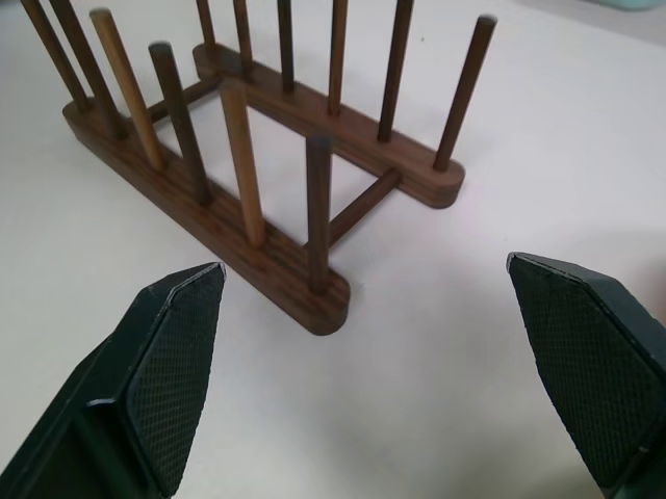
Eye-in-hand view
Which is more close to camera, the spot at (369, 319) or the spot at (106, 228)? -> the spot at (369, 319)
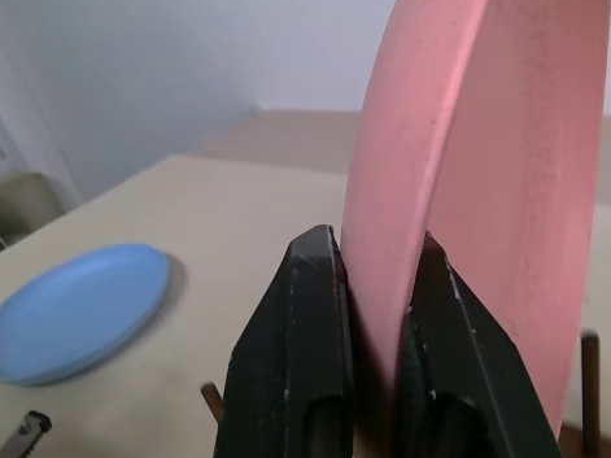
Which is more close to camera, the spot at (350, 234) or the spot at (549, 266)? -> the spot at (350, 234)
